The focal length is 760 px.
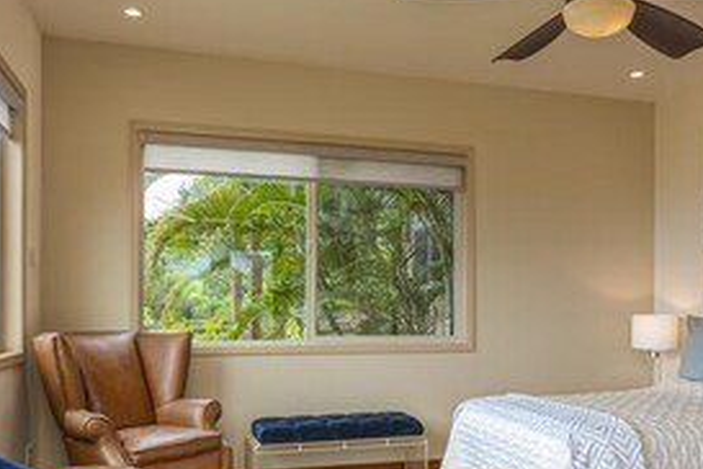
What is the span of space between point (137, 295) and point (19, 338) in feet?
2.80

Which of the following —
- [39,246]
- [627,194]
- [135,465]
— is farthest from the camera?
[627,194]

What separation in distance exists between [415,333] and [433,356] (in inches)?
9.4

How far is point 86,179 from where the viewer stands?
16.4ft

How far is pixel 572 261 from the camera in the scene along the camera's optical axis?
5.74 metres

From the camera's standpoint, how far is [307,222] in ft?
17.7

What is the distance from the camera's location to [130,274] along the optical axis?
499 centimetres

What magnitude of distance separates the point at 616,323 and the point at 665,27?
3260mm

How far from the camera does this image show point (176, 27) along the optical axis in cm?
475

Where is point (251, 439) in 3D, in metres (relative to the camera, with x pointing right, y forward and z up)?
(-0.61, 4.71, -1.29)

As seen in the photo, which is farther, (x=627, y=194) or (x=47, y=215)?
(x=627, y=194)

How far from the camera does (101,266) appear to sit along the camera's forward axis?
498 cm

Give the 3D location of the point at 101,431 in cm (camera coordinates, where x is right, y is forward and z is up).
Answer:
(-120, 376, -98)

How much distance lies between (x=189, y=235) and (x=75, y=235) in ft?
2.25

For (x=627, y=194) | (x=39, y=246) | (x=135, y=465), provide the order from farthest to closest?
(x=627, y=194), (x=39, y=246), (x=135, y=465)

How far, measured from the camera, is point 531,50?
3.45m

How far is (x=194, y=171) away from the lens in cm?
522

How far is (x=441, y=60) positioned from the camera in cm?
516

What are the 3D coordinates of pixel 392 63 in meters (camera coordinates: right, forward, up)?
(0.30, 5.25, 1.14)

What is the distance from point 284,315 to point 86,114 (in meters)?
1.78

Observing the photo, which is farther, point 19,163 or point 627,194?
point 627,194

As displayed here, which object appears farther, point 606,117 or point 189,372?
point 606,117

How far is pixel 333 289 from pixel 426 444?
1.27m
